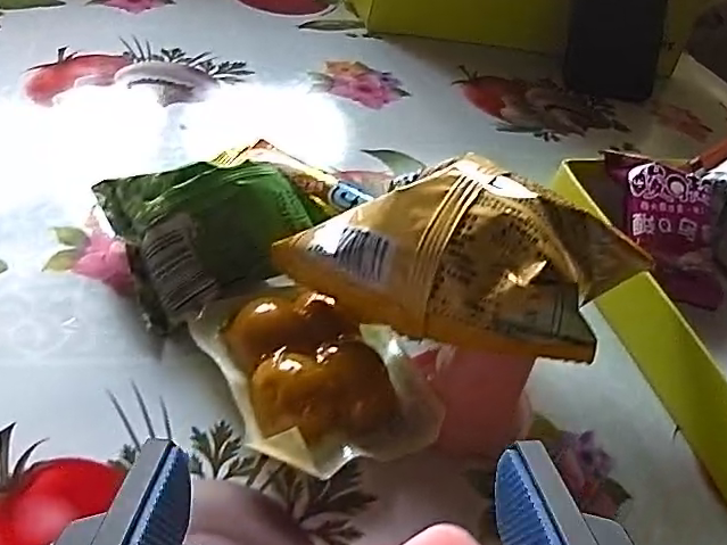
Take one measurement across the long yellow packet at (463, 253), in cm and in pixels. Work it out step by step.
Real span ≈ 5.3 cm
Edge pixels: (422, 336), (505, 171)
Span in pixels = sqrt((505 - 422)^2 + (336 - 171)^2) = 185 px
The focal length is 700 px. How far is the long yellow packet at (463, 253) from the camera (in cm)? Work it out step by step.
Distance from the camera = focal length * real span / span in pixels = 700 * 5.3 / 185 = 20.1 cm
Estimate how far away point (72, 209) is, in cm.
26.6
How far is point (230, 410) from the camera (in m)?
0.21
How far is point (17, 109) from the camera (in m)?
0.31
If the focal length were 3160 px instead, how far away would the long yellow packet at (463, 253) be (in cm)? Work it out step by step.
Distance from the camera = focal length * real span / span in pixels = 3160 * 5.3 / 185 = 90.5 cm
